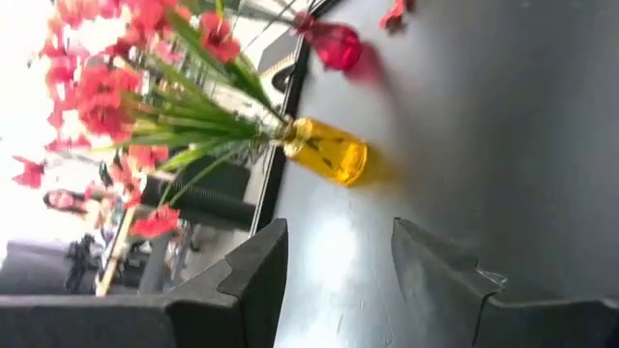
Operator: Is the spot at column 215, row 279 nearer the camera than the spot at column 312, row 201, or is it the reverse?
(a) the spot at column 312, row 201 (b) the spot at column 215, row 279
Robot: b
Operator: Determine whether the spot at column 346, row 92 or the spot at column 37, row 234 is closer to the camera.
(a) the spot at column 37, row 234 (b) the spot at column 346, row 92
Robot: b
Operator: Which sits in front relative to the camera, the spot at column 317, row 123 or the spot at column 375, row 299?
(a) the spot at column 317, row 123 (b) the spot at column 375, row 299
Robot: b
